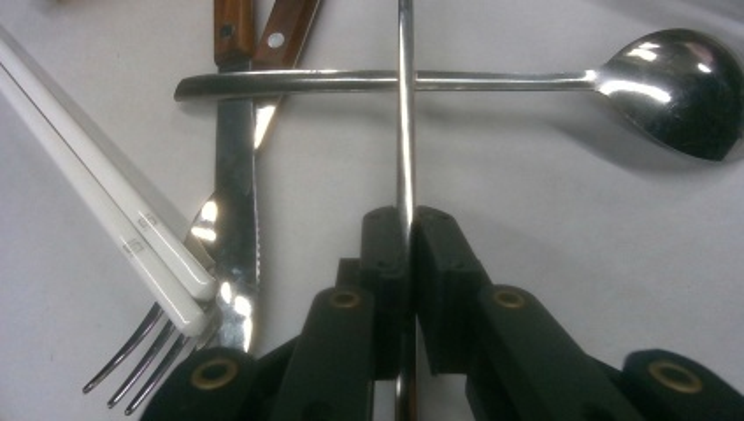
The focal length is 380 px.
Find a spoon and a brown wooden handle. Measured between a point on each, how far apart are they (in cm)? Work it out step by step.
Spoon: at (671, 83), depth ~ 10.1 cm
Brown wooden handle: at (236, 37), depth ~ 12.7 cm
Offset across the image ~ 12.8 cm
Depth offset = 12.7 - 10.1 = 2.6 cm
Distance = sqrt(offset across the image**2 + depth offset**2) = sqrt(12.8**2 + 2.6**2) = 13.1 cm
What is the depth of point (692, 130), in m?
0.101
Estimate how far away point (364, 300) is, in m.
0.066
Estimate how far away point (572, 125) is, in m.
0.116
